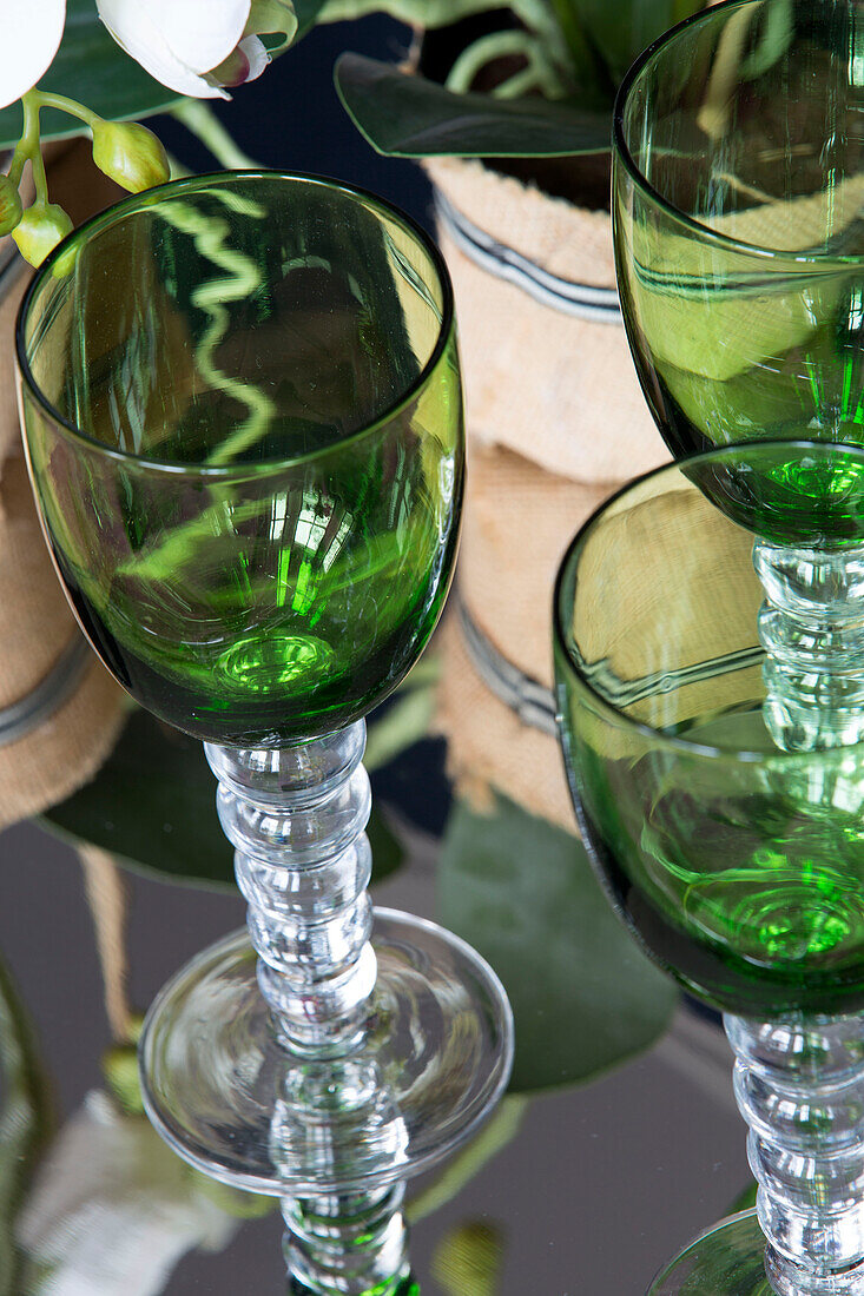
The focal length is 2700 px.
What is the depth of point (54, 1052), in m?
0.54
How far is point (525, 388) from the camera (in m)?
0.60
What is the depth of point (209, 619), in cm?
48.4
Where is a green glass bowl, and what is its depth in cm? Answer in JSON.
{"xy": [246, 449], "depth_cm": 51.6}
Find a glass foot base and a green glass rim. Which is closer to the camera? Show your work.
Glass foot base: pixel (327, 1099), depth ≈ 54.2 cm
Green glass rim: pixel (206, 183), depth ≈ 49.0 cm
Comparison: 49.0 < 54.2
Answer: green glass rim
